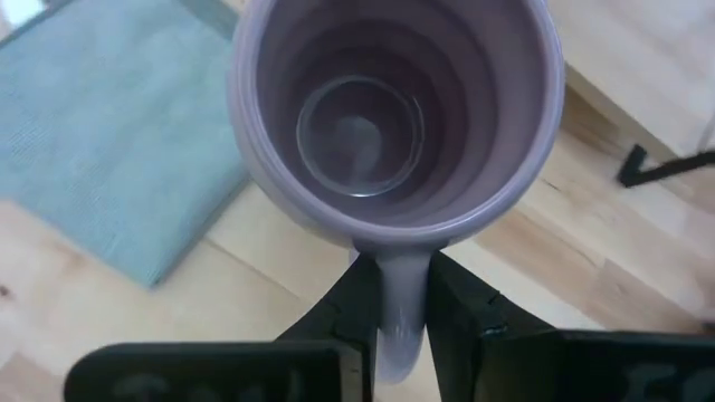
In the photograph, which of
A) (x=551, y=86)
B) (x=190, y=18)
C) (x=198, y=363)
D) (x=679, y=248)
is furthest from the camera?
(x=679, y=248)

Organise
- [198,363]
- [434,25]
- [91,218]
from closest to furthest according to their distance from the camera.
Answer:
1. [198,363]
2. [434,25]
3. [91,218]

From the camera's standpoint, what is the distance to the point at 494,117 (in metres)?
0.12

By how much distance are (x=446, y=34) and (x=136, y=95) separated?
0.17 m

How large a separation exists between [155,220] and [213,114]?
2.59 inches

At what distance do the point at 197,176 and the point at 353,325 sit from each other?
0.531 ft

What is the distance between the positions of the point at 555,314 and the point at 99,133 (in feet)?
0.95

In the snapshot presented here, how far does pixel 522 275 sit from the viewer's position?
0.23 metres

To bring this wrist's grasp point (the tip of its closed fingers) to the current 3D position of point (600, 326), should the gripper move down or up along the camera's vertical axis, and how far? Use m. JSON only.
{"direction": "down", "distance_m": 0.062}

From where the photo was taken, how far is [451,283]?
0.08 metres

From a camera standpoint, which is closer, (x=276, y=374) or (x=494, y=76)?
(x=276, y=374)

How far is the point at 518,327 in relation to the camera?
2.44 inches

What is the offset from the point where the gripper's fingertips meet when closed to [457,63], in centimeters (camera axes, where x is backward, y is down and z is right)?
(-1.8, -6.8, 2.4)

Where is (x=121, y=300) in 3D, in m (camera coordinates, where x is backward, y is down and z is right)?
(-0.191, 0.052, -0.126)

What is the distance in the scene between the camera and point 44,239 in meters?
0.19

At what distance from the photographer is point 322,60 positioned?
0.13 m

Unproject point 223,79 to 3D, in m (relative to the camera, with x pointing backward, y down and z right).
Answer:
(-0.209, -0.072, -0.078)

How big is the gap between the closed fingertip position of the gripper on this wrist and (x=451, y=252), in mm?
127

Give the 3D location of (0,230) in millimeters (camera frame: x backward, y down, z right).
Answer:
(-188, 14, -187)

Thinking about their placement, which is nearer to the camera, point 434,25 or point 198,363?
point 198,363

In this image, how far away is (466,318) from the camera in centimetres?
6.7

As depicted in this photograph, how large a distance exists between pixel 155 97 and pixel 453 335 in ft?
0.67

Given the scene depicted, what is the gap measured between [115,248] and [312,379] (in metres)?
0.19

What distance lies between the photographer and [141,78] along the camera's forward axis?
204 millimetres

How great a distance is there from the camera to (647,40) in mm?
230

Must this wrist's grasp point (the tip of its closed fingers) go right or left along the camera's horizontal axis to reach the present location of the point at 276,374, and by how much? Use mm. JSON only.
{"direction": "left", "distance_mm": 18}

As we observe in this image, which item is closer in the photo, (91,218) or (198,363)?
(198,363)
